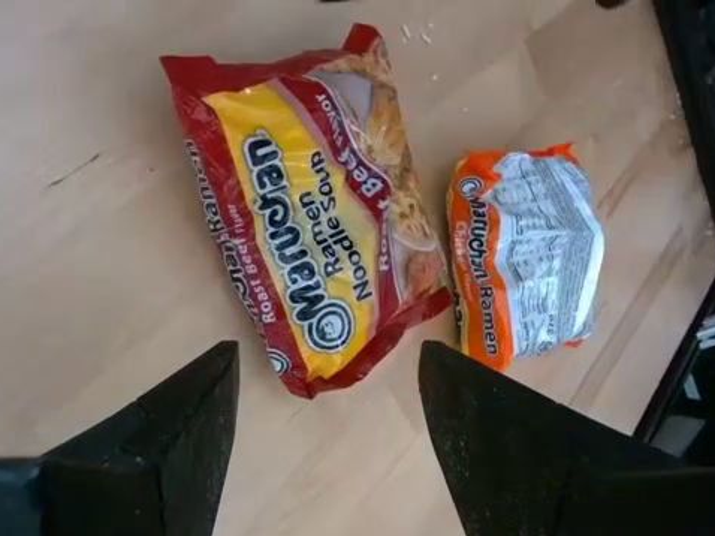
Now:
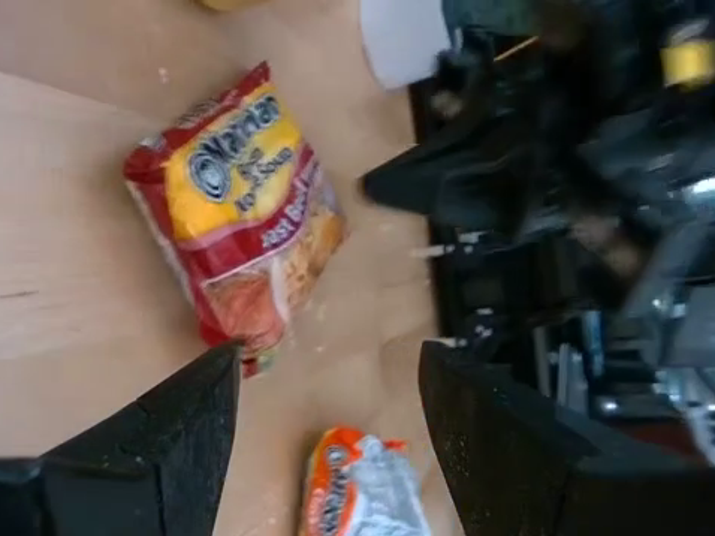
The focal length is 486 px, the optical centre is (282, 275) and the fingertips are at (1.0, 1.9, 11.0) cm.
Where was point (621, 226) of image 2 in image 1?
out of view
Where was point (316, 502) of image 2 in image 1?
[459, 234]
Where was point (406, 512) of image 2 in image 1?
[568, 218]
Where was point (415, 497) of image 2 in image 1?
[581, 201]
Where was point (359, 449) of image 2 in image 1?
[497, 173]
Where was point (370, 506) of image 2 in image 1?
[519, 225]
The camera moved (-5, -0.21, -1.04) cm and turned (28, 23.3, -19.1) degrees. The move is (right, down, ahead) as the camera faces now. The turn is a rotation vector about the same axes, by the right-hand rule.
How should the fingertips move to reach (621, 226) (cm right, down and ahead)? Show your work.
In image 1: out of view, so can't triangulate
Depth by eye ≈ 19.5 cm
Right of the camera ≈ 13.8 cm
Down from the camera ≈ -2.0 cm
Offset = (right, down, depth) − fingertips = (13.8, -2.0, 19.5) − (1.0, 1.9, 11.0) = (12.8, -3.9, 8.5) cm
Would the fingertips close on that exact spot? no
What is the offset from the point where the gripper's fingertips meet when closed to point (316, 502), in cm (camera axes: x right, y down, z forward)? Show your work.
In image 1: (459, 234)
Lens distortion: small
Corrected for the turn = (459, 234) rotated by (-28, -23.3, 19.1) degrees = (223, 508)
Shift in x = 223 − 316 = -93 px
Pixels from centre = 223 − 282 = -59 px
Depth = (focal length × move right − pixels from centre × move ahead) / shift = (486 × (-5) − (-59) × (-1.04)) / (-93) = (-2430 − 61.36) / (-93) = -2491.36 / (-93) = 26.8 cm
Right of the camera = (x − centre x) × depth / focal length = (316 − 282) × 26.8 / 486 = 1.9 cm
Down from the camera = (y − centre y) × depth / focal length = (502 − 275) × 26.8 / 486 = 12.5 cm
Offset = (right, down, depth) − fingertips = (1.9, 12.5, 26.8) − (1.0, 1.9, 11.0) = (0.9, 10.6, 15.8) cm
Would the fingertips close on that exact spot? no
